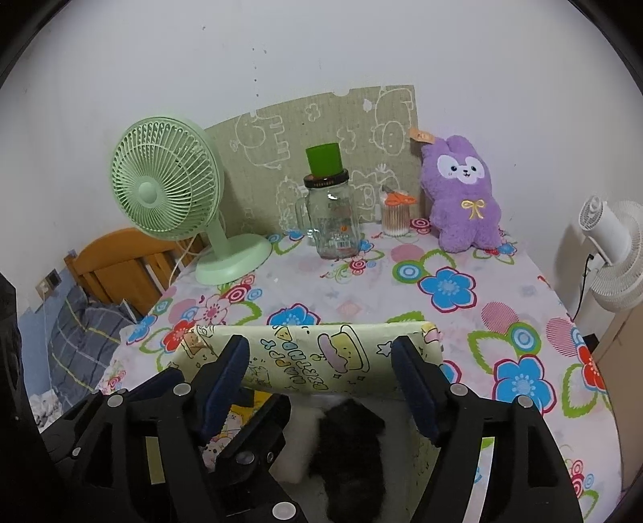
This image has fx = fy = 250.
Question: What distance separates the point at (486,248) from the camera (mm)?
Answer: about 347 millimeters

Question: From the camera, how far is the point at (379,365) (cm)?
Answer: about 17.0 centimeters

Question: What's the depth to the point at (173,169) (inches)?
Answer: about 10.8 inches

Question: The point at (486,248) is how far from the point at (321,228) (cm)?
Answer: about 28.3 centimeters

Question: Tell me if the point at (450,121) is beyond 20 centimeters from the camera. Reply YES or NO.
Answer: YES

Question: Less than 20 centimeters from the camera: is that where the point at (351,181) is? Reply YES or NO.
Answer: NO

